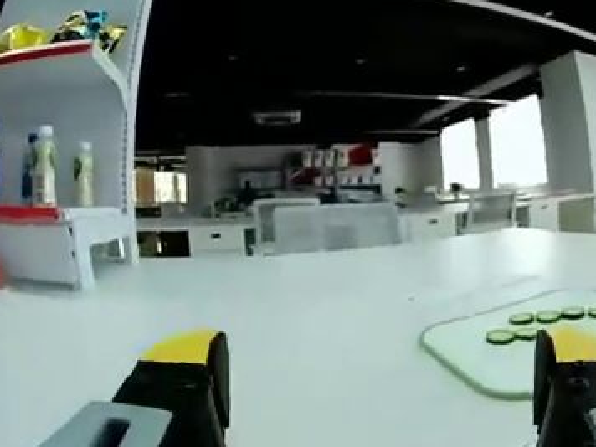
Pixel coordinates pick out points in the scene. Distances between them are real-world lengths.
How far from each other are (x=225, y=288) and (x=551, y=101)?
15.756ft

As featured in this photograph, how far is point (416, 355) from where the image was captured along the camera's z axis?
1.166 feet

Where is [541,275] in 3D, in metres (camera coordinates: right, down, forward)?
(0.440, 0.116, 0.541)

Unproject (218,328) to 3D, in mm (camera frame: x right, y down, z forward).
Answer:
(-118, 152, 487)

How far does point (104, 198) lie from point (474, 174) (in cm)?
543.9

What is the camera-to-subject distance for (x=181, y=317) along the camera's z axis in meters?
0.535

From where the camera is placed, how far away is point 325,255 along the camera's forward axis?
3.502ft

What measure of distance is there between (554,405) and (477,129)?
6012 millimetres

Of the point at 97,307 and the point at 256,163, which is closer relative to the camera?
the point at 97,307

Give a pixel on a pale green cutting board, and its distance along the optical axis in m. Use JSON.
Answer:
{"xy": [493, 367], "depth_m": 0.282}

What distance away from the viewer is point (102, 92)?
859 mm

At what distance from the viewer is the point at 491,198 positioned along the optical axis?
8.469 ft

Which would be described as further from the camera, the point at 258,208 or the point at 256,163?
the point at 256,163

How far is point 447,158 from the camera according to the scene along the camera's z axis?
17.450ft

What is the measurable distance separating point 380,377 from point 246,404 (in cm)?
13.0

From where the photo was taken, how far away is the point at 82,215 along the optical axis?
66.8 cm

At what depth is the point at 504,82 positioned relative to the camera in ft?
14.299
